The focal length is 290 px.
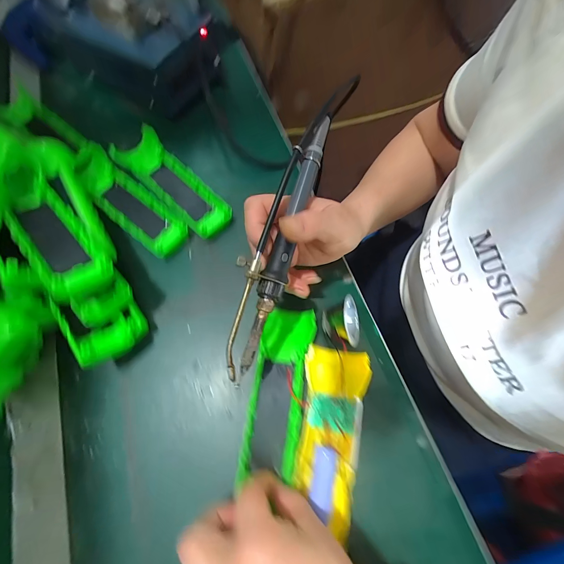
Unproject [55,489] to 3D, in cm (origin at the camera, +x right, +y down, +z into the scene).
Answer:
(-18.6, 17.0, 23.6)

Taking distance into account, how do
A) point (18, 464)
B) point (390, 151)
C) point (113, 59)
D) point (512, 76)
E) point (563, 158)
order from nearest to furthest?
1. point (563, 158)
2. point (512, 76)
3. point (18, 464)
4. point (390, 151)
5. point (113, 59)

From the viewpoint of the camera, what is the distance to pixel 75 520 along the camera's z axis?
23.1cm

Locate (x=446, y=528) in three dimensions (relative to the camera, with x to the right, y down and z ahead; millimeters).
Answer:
(129, 193, 226)

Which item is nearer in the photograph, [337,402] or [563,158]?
[563,158]

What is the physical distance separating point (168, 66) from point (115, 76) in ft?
0.36

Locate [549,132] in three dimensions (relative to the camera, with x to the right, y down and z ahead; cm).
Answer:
(15.9, -8.9, 17.1)

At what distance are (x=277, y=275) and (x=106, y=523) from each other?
0.24m

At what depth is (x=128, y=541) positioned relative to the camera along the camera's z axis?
0.23 m

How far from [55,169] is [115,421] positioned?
0.832ft

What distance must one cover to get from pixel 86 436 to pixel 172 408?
0.07m

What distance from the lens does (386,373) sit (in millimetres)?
270

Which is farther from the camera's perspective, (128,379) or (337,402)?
(128,379)

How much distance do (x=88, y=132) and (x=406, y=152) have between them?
1.605 feet

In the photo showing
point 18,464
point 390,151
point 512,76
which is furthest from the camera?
point 390,151

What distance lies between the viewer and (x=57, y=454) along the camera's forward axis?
24.5 cm

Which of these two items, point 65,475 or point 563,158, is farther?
point 65,475

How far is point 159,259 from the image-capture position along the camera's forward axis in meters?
0.30

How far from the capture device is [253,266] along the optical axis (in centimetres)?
20.4

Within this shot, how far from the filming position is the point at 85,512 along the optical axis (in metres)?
0.23

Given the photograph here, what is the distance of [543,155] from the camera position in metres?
0.17

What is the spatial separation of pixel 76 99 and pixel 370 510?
2.064 ft

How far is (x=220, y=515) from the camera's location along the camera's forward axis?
0.20 m
